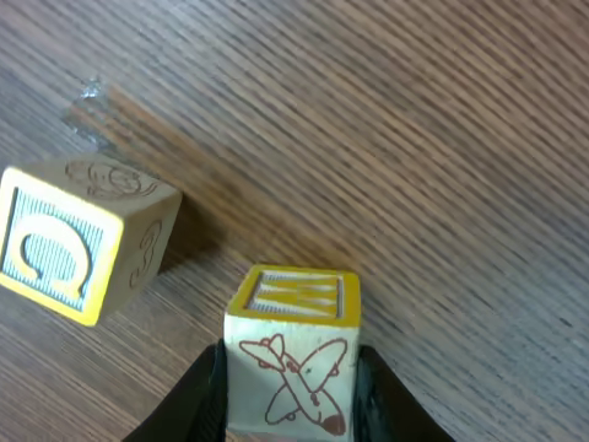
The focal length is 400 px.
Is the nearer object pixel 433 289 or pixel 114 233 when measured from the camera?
pixel 114 233

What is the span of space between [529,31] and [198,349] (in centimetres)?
12.3

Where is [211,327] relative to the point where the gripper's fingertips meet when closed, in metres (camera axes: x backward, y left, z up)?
(-0.027, 0.025, 0.002)

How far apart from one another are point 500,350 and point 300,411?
0.197 feet

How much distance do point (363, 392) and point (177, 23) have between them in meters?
0.10

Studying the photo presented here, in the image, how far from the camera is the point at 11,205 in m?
0.09

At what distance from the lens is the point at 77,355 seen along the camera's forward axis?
0.13 metres

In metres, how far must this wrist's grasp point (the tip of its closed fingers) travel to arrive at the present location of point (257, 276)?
0.02

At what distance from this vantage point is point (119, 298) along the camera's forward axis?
0.10 meters

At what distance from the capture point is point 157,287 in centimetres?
12.1

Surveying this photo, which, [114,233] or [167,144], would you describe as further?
[167,144]

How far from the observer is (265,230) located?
0.11 metres

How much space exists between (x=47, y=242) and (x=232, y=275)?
0.157ft

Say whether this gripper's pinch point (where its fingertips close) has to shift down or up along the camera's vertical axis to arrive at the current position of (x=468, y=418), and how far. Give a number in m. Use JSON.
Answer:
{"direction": "down", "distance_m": 0.024}

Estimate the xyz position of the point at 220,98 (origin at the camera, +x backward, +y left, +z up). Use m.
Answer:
(-0.102, 0.019, 0.031)

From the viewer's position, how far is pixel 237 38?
9.7 cm

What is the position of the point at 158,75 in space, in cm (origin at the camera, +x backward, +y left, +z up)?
(-10.3, 3.5, 3.8)

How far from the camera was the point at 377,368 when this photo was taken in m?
0.08

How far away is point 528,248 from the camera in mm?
101

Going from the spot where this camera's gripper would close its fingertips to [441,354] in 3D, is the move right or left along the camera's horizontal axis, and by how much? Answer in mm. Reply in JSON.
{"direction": "right", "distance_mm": 42}

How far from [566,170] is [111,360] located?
144 millimetres

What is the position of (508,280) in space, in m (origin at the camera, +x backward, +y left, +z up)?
(-0.104, -0.056, -0.016)

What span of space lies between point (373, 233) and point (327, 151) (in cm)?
2.5

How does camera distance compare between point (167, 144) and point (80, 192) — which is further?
point (167, 144)

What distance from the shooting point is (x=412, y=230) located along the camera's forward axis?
10.4 cm
